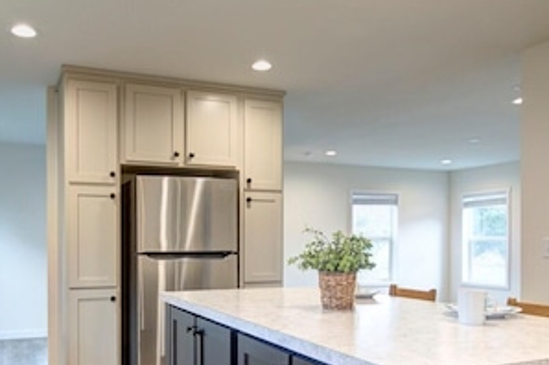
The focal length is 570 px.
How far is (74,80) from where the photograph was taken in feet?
13.2

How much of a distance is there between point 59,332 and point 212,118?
6.71 ft

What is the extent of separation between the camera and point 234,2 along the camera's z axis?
3037mm

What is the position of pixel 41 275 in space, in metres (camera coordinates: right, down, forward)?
(-2.90, 1.16, 6.89)

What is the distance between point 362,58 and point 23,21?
206 cm

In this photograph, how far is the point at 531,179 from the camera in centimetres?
361

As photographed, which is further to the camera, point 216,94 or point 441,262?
point 441,262

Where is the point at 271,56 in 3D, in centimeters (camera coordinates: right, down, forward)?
(-2, -80, 387)

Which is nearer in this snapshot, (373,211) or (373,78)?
(373,78)

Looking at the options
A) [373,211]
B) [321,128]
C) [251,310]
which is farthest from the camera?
[373,211]

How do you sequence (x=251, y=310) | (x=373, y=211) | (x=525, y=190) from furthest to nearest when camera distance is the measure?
(x=373, y=211) → (x=525, y=190) → (x=251, y=310)

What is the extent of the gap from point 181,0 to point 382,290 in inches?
76.2

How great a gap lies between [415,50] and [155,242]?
2.13 meters

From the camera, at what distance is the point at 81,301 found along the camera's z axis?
390 centimetres

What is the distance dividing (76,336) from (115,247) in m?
0.68

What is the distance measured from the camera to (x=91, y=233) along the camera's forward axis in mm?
3983

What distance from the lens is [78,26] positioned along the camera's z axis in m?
3.32

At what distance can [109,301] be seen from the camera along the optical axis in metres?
4.00

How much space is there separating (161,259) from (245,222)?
804 mm

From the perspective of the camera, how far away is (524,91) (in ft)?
12.3

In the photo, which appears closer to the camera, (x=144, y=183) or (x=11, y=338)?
(x=144, y=183)

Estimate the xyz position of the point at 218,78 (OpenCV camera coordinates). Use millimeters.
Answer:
(-422, -745, 4356)

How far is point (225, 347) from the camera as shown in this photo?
2.12 m
